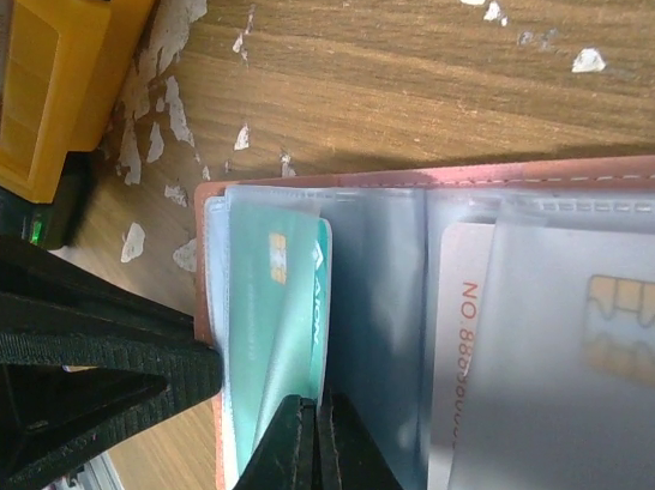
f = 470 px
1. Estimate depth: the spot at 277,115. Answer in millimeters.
Close to 120 mm.
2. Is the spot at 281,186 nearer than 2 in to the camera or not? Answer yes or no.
no
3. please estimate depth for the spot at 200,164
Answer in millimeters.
Depth: 155 mm.
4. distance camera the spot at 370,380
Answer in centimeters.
It's 8.9 cm away.
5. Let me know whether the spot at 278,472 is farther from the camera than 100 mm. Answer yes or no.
no
